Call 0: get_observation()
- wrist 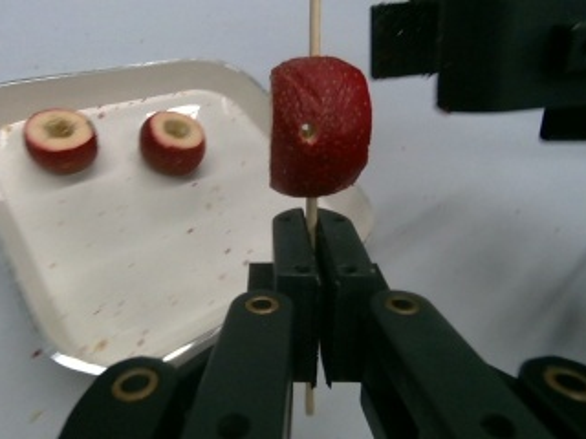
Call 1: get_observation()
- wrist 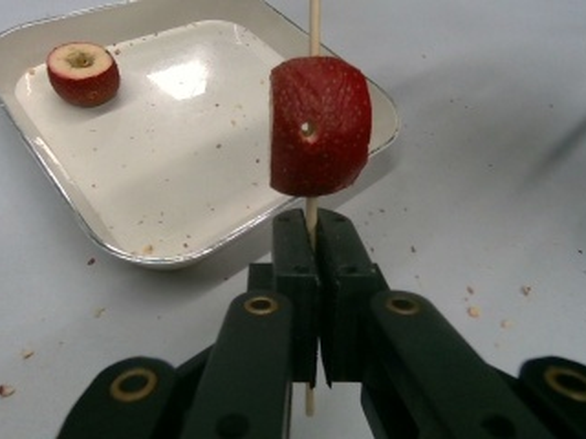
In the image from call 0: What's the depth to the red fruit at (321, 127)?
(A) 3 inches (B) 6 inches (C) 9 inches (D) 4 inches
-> (A) 3 inches
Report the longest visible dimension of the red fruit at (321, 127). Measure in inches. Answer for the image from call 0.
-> 1 inch.
